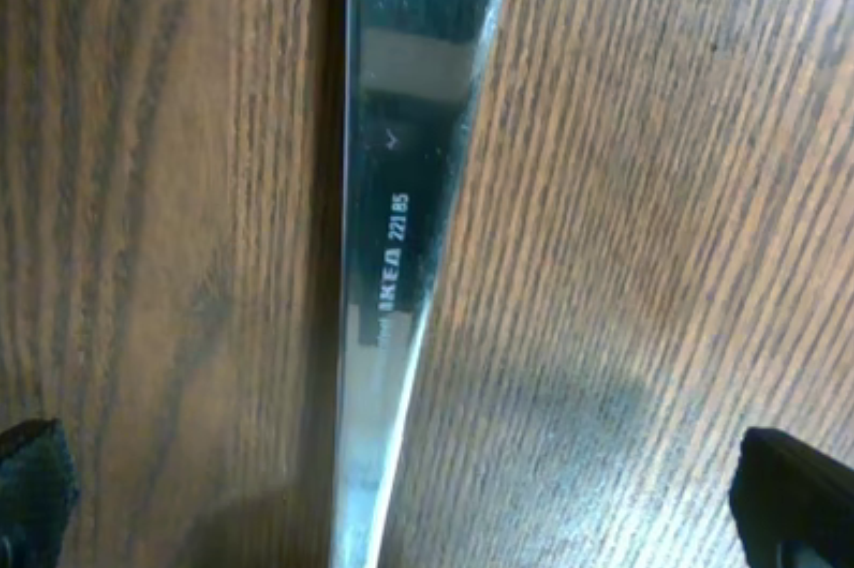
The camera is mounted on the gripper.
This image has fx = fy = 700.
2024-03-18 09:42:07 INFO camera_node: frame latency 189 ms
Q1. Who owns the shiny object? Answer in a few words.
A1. Can't tell from the photo

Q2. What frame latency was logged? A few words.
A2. 189 ms

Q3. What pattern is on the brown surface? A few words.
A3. Dark, streaky wood grain

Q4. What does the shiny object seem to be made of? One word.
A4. Metal

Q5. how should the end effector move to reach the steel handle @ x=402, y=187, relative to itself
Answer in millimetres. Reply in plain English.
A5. It needs 1 mm right, 35 mm up and 11 mm forward.

